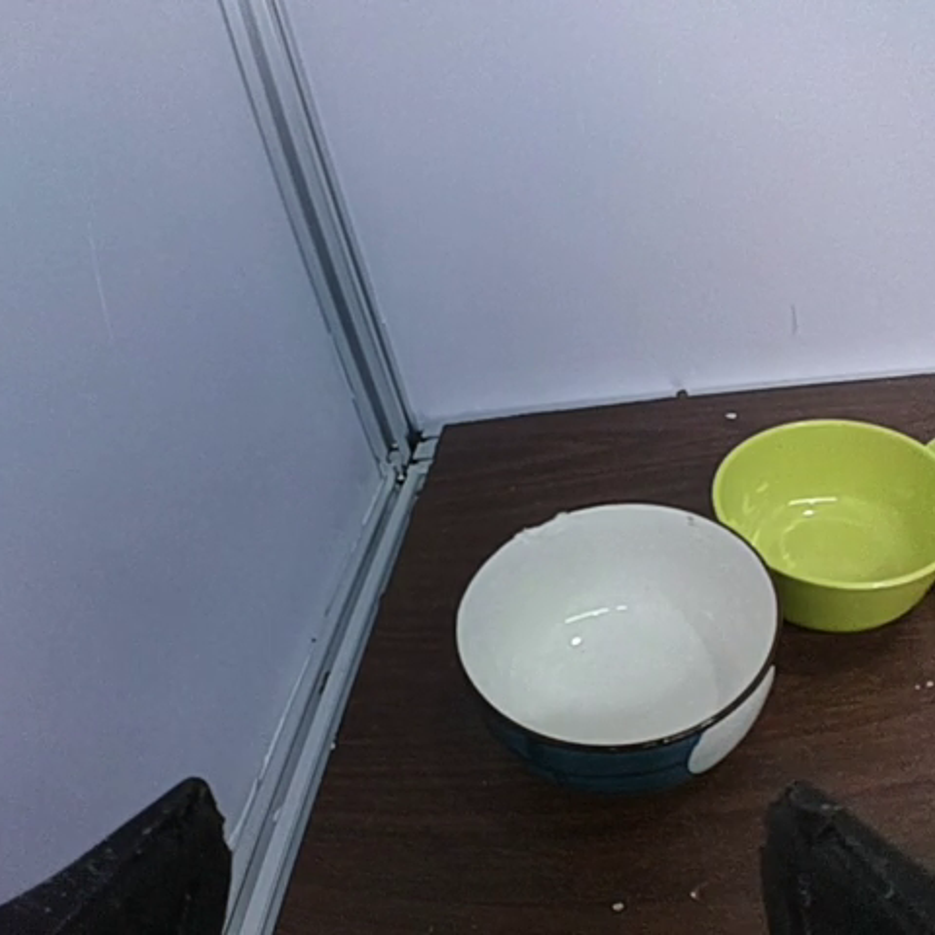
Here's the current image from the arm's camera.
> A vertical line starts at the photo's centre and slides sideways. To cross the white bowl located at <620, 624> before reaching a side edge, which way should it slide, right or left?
right
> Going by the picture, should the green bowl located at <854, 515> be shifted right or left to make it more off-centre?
right
